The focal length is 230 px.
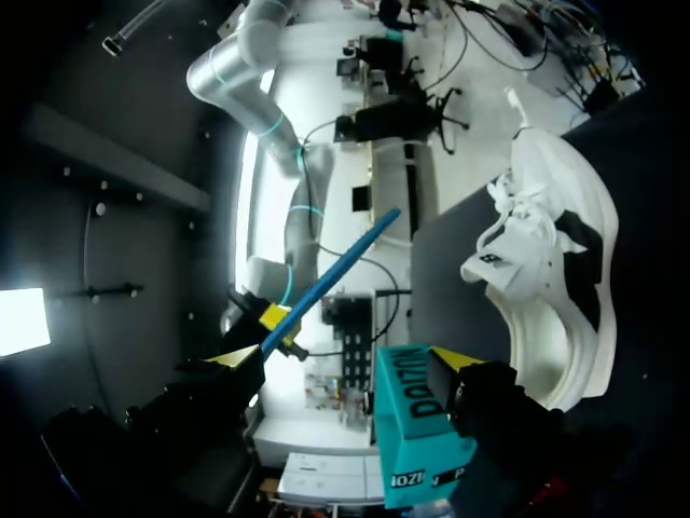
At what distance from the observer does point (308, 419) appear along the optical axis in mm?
3246

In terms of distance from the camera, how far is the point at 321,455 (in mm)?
2514

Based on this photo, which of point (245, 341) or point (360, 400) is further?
point (360, 400)

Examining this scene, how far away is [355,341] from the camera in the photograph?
2.759 meters

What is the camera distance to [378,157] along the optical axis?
3145 millimetres

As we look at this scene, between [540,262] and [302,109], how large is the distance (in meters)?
4.165

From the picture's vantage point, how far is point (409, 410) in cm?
34.2

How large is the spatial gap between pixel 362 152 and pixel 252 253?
2.232 metres

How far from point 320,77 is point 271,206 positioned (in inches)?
107.52

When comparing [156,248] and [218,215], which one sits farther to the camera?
[218,215]

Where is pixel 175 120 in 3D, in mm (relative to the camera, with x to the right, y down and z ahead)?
(-2308, -1953, 1954)

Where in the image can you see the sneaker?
[555,282]

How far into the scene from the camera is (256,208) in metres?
3.231

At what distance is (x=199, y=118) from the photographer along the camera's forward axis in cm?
249.0

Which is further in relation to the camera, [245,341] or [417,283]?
[417,283]

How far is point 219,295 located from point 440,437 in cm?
328.4

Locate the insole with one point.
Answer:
[333, 280]

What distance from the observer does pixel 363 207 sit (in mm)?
2881

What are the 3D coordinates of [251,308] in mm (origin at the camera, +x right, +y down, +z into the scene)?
(-128, 59, 288)
